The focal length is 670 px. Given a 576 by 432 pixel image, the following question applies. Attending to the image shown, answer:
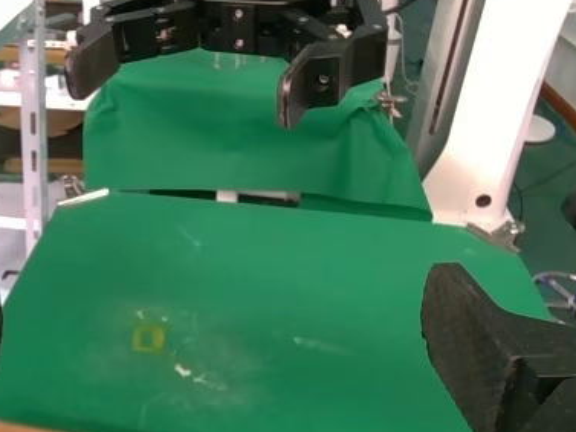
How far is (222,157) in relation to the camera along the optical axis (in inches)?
58.95

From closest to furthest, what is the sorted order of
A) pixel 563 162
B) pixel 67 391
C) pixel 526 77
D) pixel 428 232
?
pixel 67 391, pixel 428 232, pixel 526 77, pixel 563 162

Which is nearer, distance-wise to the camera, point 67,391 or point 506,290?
point 67,391

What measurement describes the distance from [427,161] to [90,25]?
6.079 feet

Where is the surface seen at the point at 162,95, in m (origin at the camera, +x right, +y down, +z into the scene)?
(-0.274, -0.262, 1.428)

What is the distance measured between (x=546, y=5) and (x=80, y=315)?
1608mm

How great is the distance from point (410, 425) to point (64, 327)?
34.7 cm

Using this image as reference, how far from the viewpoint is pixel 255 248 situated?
33.11 inches

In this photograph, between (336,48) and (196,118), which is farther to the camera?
(196,118)

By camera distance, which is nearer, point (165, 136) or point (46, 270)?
point (46, 270)

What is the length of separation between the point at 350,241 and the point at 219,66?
0.791 meters

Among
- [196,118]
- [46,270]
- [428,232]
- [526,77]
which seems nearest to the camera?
[46,270]

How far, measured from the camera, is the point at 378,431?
24.47 inches

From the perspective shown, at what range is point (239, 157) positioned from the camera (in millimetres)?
1502

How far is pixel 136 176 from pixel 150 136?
0.097 metres

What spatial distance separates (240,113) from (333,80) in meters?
1.187

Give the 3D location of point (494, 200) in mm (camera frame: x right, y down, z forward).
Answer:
(602, -43, 2145)

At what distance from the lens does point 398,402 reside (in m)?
0.657

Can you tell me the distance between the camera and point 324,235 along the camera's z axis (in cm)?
89.4

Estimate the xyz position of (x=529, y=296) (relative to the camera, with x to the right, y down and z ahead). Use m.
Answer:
(0.281, 0.098, 0.856)

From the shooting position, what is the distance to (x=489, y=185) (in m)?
2.119

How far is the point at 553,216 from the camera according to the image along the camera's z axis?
308.0 centimetres

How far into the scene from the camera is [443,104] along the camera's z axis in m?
2.019
